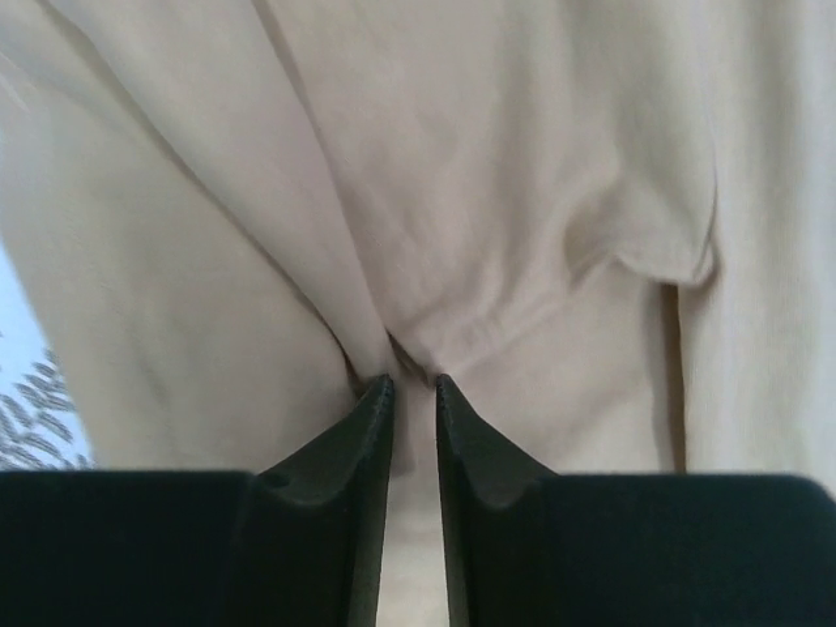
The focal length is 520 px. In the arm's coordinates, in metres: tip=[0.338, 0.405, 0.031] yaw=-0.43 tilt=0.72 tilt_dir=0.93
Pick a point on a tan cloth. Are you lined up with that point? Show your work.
Tan cloth: at (271, 203)
Going straight down, the gripper lands at: (412, 382)
Error right in the picture ≈ -0.036 m
Error up in the picture ≈ 0.050 m
Picture right, in the arm's axes = (cos(yaw), sin(yaw)) = (cos(-0.43), sin(-0.43)) = (0.909, -0.417)
Picture up, in the arm's axes = (-sin(yaw), cos(yaw)) = (0.417, 0.909)
Move = error right × picture right + error up × picture up = -0.036 × (0.909, -0.417) + 0.050 × (0.417, 0.909) = (-0.012, 0.060) m
Goal = tip + move = (0.338, 0.405) + (-0.012, 0.060) = (0.326, 0.465) m
Length of the move = √((-0.012)² + 0.060²) = 0.061 m
Lined up (within 0.02 m)? 0.061 ≥ 0.02, so no
